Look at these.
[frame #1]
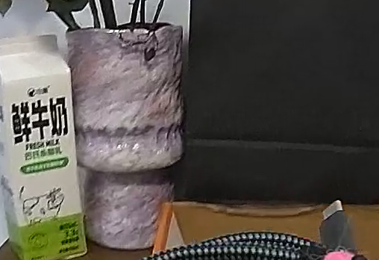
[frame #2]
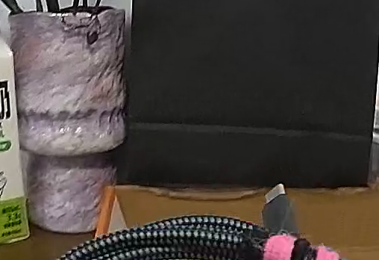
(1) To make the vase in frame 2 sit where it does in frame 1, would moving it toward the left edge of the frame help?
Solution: No
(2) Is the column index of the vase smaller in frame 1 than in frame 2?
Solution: No
